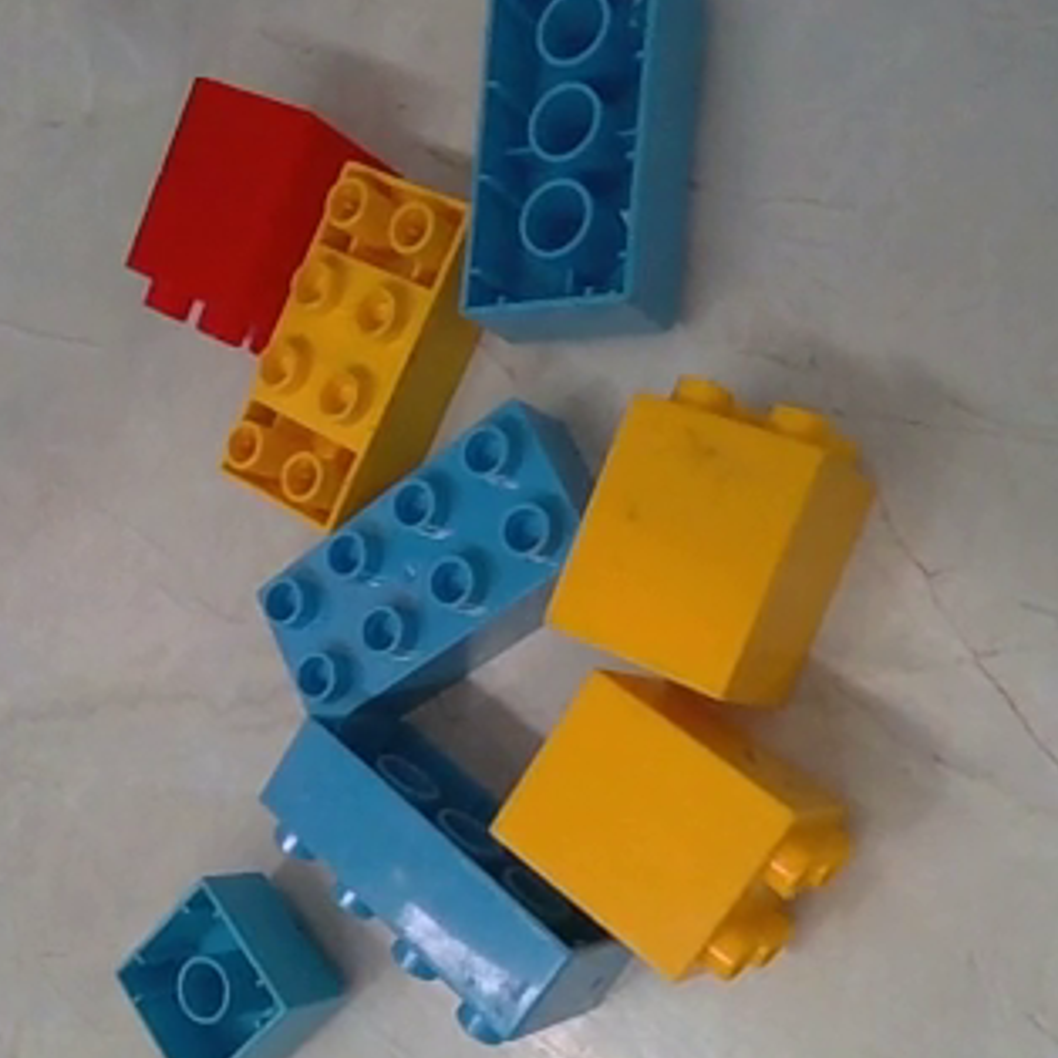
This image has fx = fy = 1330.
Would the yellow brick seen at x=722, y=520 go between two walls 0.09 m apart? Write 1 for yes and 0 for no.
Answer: 1
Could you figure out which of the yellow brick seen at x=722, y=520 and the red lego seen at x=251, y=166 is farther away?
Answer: the red lego
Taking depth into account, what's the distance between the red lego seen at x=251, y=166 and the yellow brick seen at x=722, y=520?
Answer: Looks like 11.6 cm.
